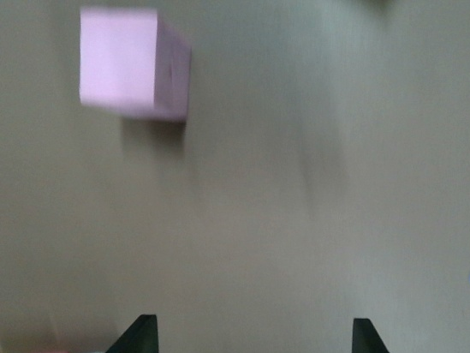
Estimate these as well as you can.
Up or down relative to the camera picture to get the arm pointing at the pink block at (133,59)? Up in the wrist-cam view.
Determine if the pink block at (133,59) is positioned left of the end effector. yes
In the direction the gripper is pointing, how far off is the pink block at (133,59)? 0.085 meters from the fingertips.
